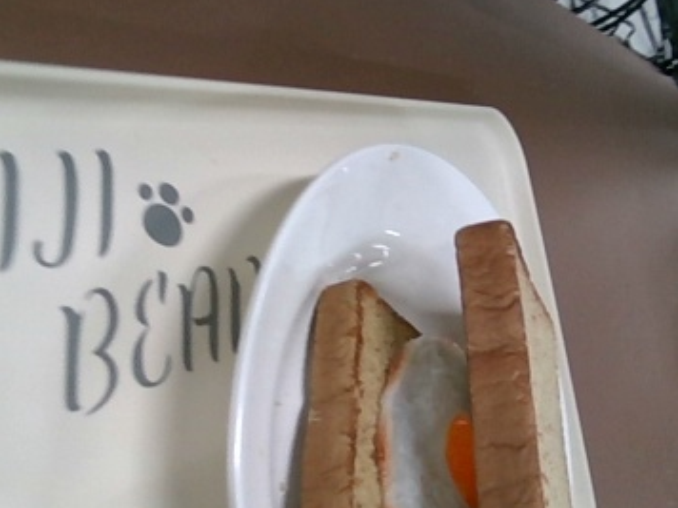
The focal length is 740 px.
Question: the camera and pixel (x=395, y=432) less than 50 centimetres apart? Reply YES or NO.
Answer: YES.

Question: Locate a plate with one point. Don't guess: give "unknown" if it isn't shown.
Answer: (x=351, y=236)

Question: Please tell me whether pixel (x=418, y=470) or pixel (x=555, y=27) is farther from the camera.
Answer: Pixel (x=555, y=27).

